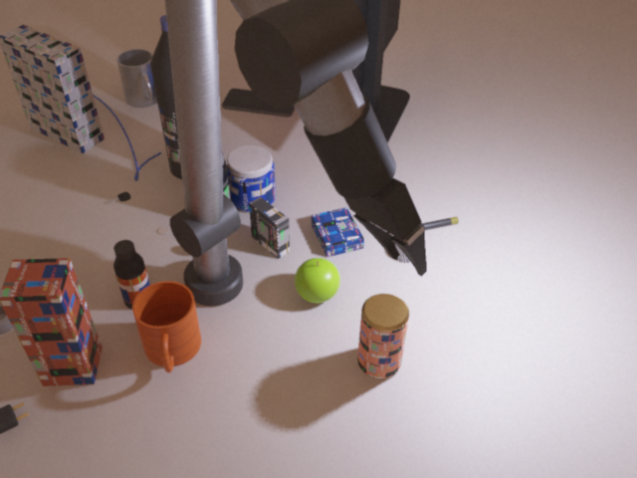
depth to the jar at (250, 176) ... 1164 mm
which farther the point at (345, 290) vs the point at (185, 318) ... the point at (345, 290)
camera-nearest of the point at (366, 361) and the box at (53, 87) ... the point at (366, 361)
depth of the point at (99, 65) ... 1588 mm
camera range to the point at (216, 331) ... 1031 mm
